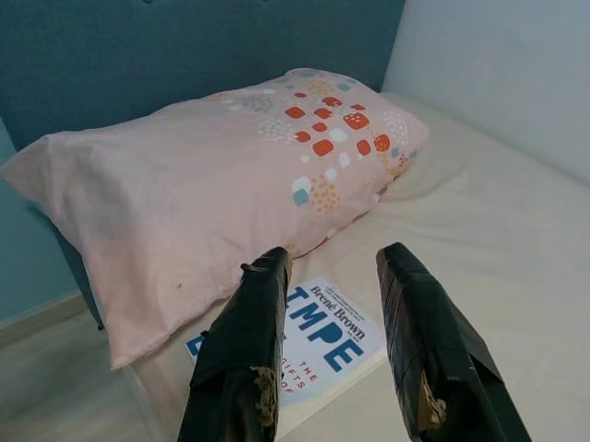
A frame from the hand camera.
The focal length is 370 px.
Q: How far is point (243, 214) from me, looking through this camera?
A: That's 45.1 centimetres.
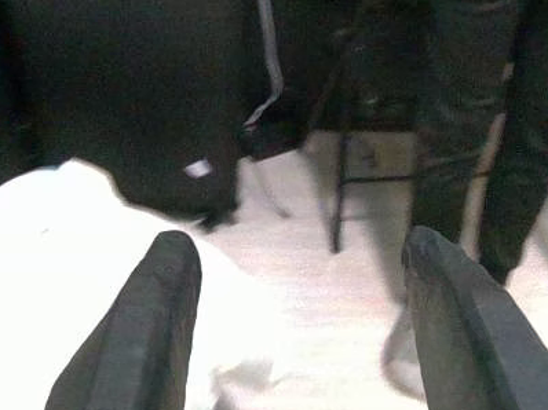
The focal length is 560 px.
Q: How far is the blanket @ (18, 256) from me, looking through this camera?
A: That's 50.4 centimetres.
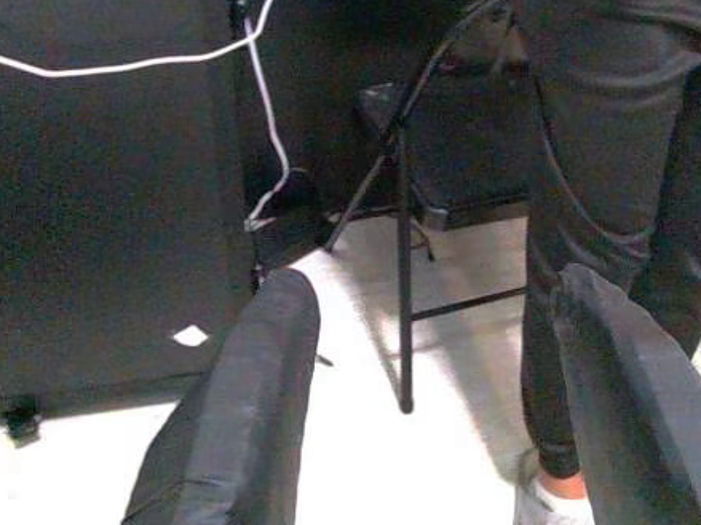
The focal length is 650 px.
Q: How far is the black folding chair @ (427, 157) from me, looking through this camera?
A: That's 96.3 centimetres.
